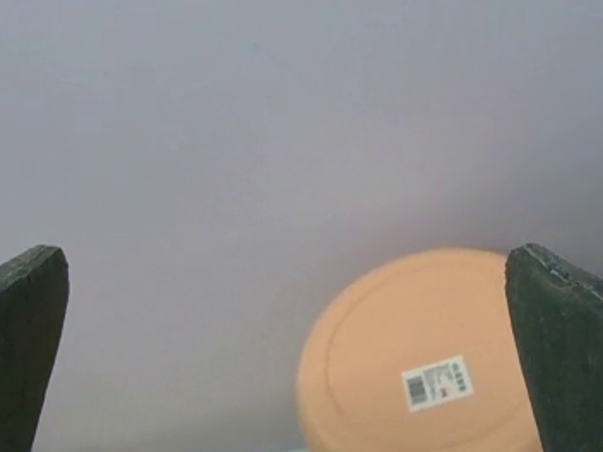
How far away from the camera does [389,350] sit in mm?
515

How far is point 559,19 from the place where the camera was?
0.477m

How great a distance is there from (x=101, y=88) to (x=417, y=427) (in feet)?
1.034

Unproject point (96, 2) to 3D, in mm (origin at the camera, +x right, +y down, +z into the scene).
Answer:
(-136, -149, 482)

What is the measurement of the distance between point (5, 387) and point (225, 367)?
611 mm

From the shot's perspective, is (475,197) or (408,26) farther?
(475,197)

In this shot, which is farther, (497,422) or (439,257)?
(439,257)

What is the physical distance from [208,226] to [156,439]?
12.02 inches

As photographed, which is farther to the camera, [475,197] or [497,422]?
[475,197]

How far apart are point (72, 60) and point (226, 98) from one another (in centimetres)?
11.1

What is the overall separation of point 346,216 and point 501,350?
0.549 feet

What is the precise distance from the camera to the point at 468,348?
1.623 feet

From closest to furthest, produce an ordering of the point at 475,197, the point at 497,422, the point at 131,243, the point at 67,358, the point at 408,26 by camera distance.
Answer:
1. the point at 497,422
2. the point at 408,26
3. the point at 475,197
4. the point at 131,243
5. the point at 67,358

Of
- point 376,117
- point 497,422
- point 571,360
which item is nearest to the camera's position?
point 571,360

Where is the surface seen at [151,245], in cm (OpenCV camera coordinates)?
(-12.6, 1.6, 62.3)

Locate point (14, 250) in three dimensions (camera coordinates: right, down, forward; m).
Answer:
(-0.247, 0.021, 0.635)

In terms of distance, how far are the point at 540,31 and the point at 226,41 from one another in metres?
0.209

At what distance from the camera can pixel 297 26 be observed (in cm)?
48.7

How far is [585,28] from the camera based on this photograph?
480 millimetres

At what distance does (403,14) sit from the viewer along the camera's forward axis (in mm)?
478

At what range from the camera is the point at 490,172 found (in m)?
0.558

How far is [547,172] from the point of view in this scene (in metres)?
0.556

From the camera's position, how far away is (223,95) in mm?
523
